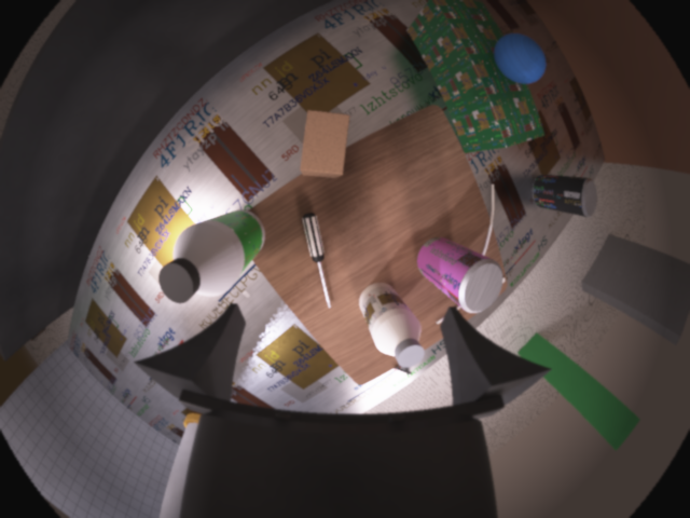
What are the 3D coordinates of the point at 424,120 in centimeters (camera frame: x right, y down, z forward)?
(11.2, -19.7, 28.7)

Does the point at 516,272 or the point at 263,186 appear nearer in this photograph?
the point at 263,186

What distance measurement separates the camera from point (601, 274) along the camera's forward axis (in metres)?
1.423

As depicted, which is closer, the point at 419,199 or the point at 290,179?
the point at 290,179

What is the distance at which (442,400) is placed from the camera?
5.441 feet

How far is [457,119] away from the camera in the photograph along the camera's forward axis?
27.8 centimetres

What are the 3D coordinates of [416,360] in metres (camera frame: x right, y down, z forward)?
(0.076, 0.108, 0.230)

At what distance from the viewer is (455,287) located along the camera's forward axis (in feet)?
0.790

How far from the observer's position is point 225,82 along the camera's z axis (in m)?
0.235

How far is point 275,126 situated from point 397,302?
27.2cm

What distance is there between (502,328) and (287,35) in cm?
202.5

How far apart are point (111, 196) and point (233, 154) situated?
0.365 m

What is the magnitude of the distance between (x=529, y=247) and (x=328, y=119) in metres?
0.437

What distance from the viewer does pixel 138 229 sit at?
0.890 ft

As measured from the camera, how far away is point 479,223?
344mm

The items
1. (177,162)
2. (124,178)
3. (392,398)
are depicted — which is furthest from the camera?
(392,398)

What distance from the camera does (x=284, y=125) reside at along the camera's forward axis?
0.879 feet

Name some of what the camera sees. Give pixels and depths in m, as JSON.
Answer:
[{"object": "screwdriver", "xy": [315, 245], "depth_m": 0.301}, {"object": "ball", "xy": [518, 60], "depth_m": 0.145}, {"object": "box", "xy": [325, 144], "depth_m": 0.207}, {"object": "bottle", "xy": [211, 256], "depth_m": 0.164}, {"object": "can", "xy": [460, 273], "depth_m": 0.236}]
